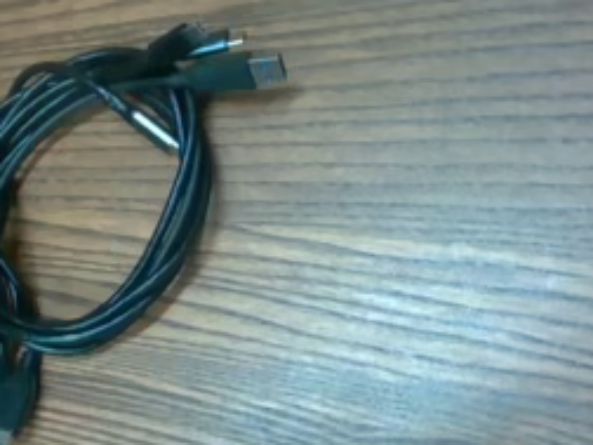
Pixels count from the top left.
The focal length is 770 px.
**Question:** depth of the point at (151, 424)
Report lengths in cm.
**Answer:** I'd estimate 31.4 cm.

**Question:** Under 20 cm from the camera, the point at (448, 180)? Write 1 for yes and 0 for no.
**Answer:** 0

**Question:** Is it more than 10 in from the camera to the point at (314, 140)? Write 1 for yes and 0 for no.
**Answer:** 1

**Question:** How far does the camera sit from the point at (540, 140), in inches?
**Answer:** About 12.3 in.

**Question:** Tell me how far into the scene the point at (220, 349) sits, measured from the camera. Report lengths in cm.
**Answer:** Estimated at 31.6 cm.

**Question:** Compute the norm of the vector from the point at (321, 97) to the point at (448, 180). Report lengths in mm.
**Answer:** Just about 63 mm.

